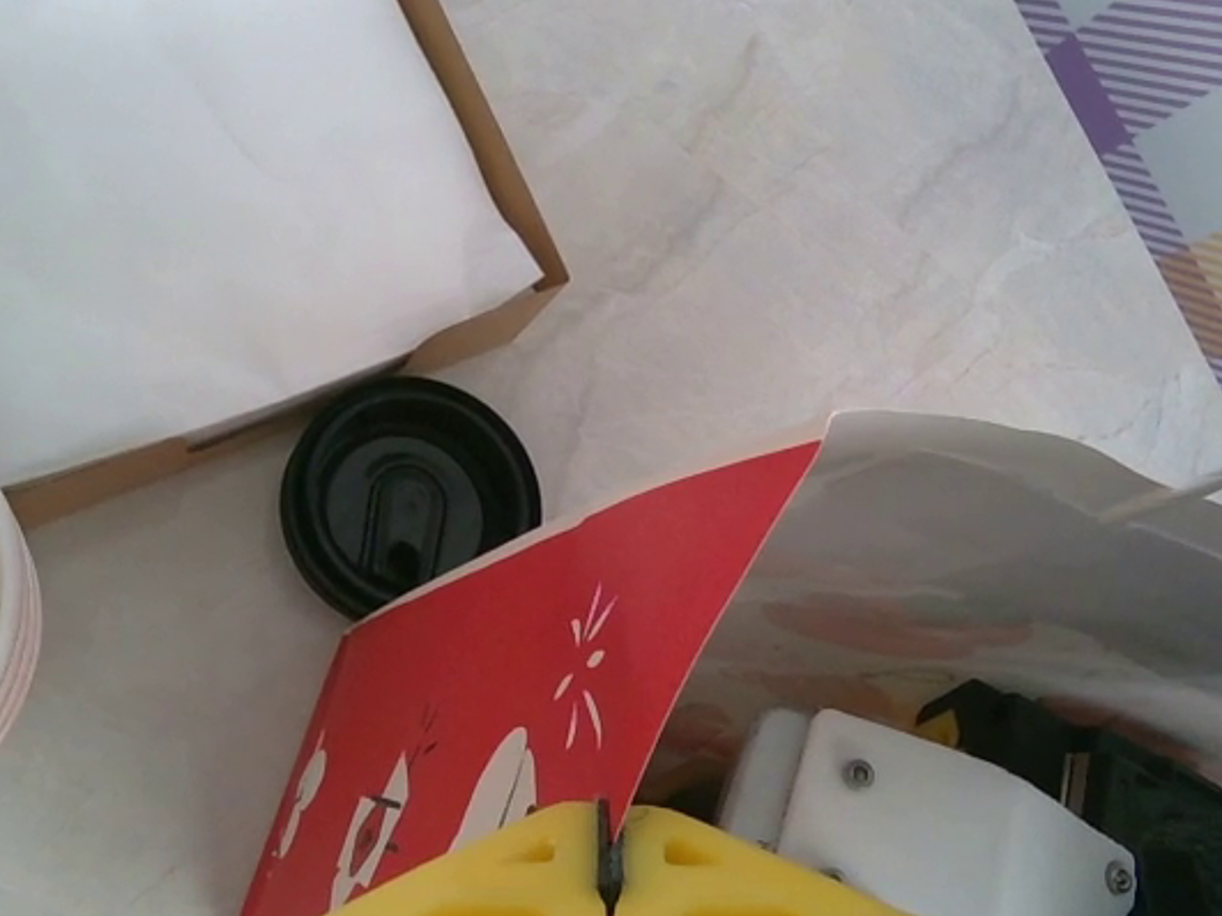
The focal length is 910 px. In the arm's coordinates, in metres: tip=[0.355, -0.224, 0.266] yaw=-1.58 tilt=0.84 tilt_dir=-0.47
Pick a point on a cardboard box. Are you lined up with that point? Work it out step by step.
Cardboard box: at (44, 500)
Spot straight below the gripper: (292, 799)
Gap right in the picture ≈ -0.080 m
Gap up in the picture ≈ 0.087 m
Picture right, in the arm's axes = (cos(yaw), sin(yaw)) = (cos(-1.58), sin(-1.58)) = (-0.009, -1.000)
Picture up, in the arm's axes = (-sin(yaw), cos(yaw)) = (1.000, -0.009)
Move = gap right × picture right + gap up × picture up = -0.080 × (-0.009, -1.000) + 0.087 × (1.000, -0.009) = (0.088, 0.079) m
Target = tip + move = (0.355, -0.224) + (0.088, 0.079) = (0.443, -0.145) m
Length of the move = √(0.088² + 0.079²) = 0.118 m
Lined up (within 0.02 m)? 0.118 ≥ 0.02, so no
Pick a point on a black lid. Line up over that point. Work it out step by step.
Black lid: at (406, 479)
Spot straight below the gripper: (292, 799)
Gap right in the picture ≈ 0.030 m
Gap up in the picture ≈ 0.110 m
Picture right, in the arm's axes = (cos(yaw), sin(yaw)) = (cos(-1.58), sin(-1.58)) = (-0.009, -1.000)
Picture up, in the arm's axes = (-sin(yaw), cos(yaw)) = (1.000, -0.009)
Move = gap right × picture right + gap up × picture up = 0.030 × (-0.009, -1.000) + 0.110 × (1.000, -0.009) = (0.110, -0.031) m
Target = tip + move = (0.355, -0.224) + (0.110, -0.031) = (0.465, -0.255) m
Length of the move = √(0.110² + (-0.031)²) = 0.114 m
Lined up already (within 0.02 m)? 0.114 ≥ 0.02, so no
